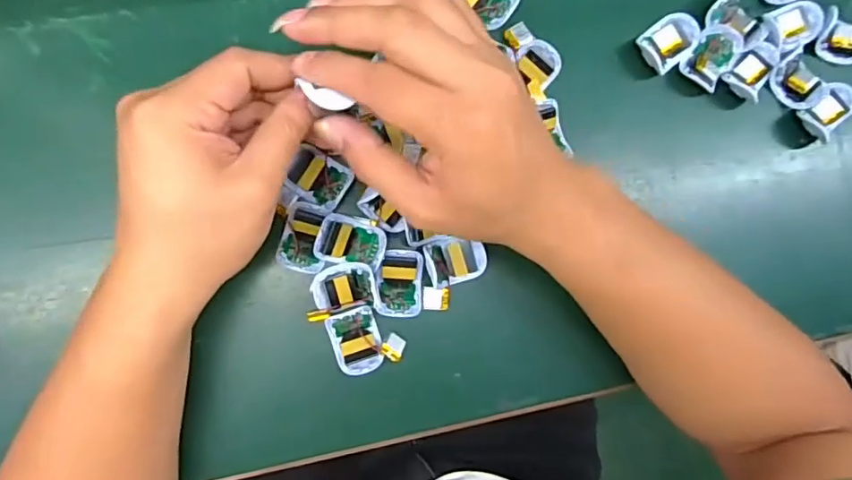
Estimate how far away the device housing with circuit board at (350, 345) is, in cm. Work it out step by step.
Edge pixels: (346, 311), (367, 374)
Real span ≈ 4.1 cm
Span in the image = √((367 - 346)² + (374 - 311)²) = 66 px
Focal length ≈ 570 px
Distance = focal length · real span / span in the image = 570 · 4.1 / 66 = 35.4 cm
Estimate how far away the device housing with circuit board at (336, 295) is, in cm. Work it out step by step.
Edge pixels: (307, 314), (374, 293)
Real span ≈ 4.3 cm
Span in the image = √((374 - 307)² + (314 - 293)²) = 70 px
Distance = focal length · real span / span in the image = 570 · 4.3 / 70 = 35.0 cm
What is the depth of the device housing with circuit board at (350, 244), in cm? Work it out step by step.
Edge pixels: (317, 236), (386, 248)
Real span ≈ 4.4 cm
Span in the image = √((386 - 317)² + (248 - 236)²) = 70 px
Distance = focal length · real span / span in the image = 570 · 4.4 / 70 = 35.8 cm
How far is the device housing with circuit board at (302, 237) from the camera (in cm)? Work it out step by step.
Edge pixels: (302, 200), (302, 272)
Real span ≈ 4.5 cm
Span in the image = 272 - 200 = 72 px
Distance = focal length · real span / span in the image = 570 · 4.5 / 72 = 35.6 cm
